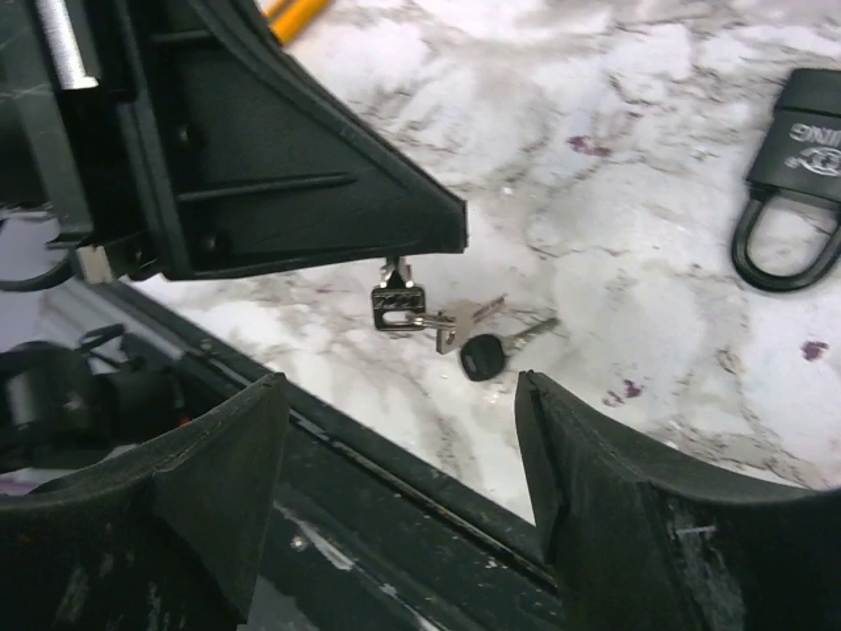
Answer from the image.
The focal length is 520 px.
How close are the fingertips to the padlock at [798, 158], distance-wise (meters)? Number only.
0.190
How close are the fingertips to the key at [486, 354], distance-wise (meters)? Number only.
0.159
